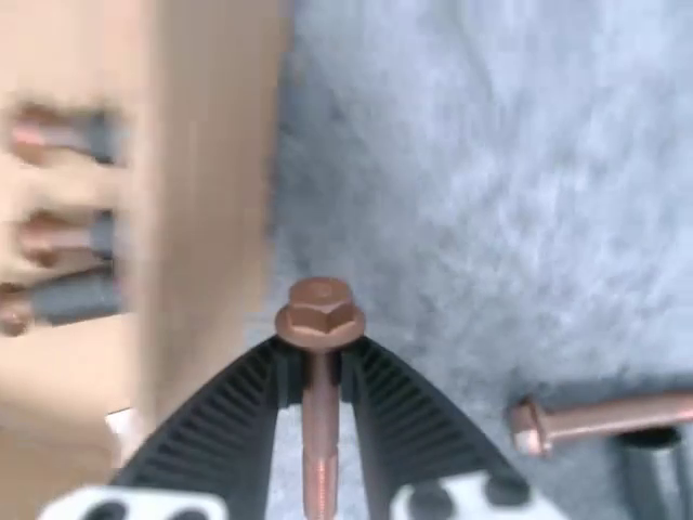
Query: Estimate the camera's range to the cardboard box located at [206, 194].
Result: ~11.9 cm
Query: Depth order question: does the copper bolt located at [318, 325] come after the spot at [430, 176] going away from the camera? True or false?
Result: false
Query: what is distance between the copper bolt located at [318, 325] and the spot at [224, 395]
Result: ~2.6 cm
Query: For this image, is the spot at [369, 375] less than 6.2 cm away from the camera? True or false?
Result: false
